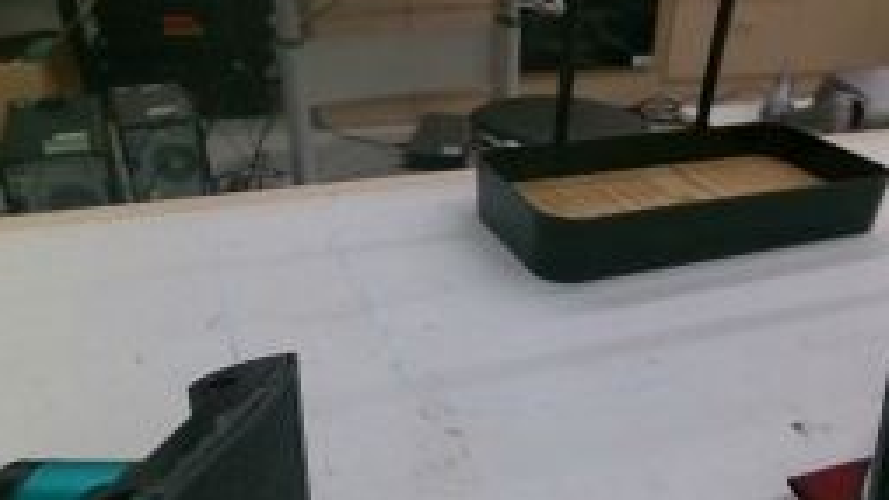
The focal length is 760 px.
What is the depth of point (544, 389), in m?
0.27
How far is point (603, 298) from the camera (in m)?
0.32
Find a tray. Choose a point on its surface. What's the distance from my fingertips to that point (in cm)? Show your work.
Where the fingertips would meet: at (579, 414), depth: about 11.4 cm
Tray: at (687, 215), depth: about 33.7 cm
Forward = object depth - fingertip depth = 33.7 - 11.4 = 22.3 cm
Right of the fingertips: about 6.7 cm
Down from the fingertips: about -7.4 cm
Total distance = sqrt(forward^2 + right^2 + down^2) = sqrt(22.3^2 + 6.7^2 + (-7.4)^2) = 24.4 cm
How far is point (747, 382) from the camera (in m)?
0.28
